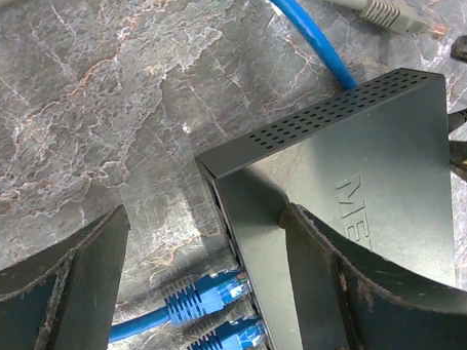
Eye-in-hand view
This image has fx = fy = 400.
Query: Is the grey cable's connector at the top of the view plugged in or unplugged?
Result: It is unplugged.
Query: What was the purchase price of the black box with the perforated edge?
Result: The price of the box cannot be determined from the photo.
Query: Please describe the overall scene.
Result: A dark rectangular box with a perforated edge and raised lettering rests on a mottled grey, stone-like surface. Blue cables and a grey cable with a connector lie around it. Dark gripper fingers are visible at the lower edge of the view.
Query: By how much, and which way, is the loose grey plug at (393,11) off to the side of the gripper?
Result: Right: 77 millimetres
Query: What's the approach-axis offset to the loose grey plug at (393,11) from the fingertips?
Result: About 71 millimetres
